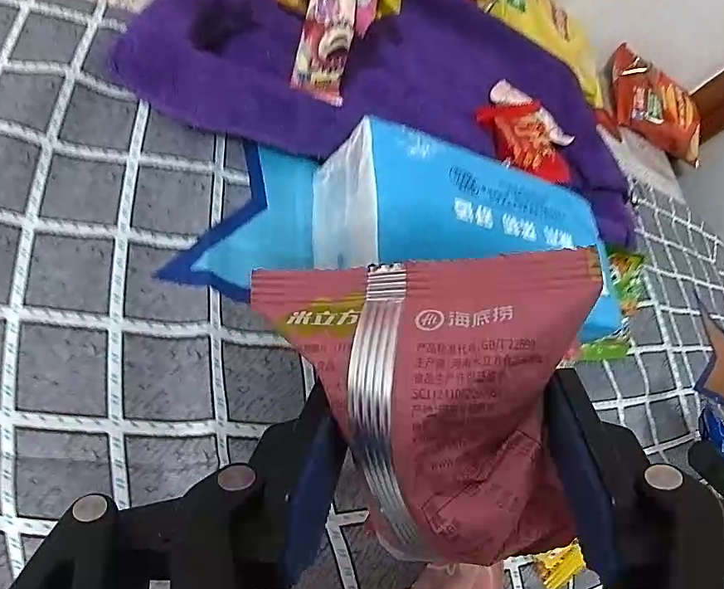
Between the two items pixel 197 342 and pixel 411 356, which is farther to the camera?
pixel 197 342

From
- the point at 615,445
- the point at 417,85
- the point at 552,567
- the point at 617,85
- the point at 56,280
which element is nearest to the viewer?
the point at 615,445

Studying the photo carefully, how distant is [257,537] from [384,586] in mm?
138

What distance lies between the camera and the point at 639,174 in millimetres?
495

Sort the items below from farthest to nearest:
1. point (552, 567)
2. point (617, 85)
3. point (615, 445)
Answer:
point (617, 85)
point (552, 567)
point (615, 445)

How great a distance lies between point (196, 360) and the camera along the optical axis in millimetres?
192

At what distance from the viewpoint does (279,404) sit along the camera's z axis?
0.203 m

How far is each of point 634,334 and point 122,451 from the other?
34.6 cm

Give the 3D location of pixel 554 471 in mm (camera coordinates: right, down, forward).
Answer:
(43, 42, 108)

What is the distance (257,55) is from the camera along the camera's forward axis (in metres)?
0.271

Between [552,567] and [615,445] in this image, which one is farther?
[552,567]

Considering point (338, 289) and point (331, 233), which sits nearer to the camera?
point (338, 289)

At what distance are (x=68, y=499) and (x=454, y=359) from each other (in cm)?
14.0

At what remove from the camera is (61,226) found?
0.183 metres

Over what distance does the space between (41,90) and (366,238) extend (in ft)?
0.559

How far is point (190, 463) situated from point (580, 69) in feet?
1.634

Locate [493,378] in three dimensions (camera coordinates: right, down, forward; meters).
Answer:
(0.026, 0.018, 0.101)

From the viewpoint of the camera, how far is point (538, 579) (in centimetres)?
21.2

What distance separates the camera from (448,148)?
230mm

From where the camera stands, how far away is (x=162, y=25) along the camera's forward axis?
0.669ft

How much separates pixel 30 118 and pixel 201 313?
121mm

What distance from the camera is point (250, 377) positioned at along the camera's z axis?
0.201 m

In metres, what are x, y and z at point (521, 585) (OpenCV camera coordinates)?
(0.070, 0.142, 0.209)
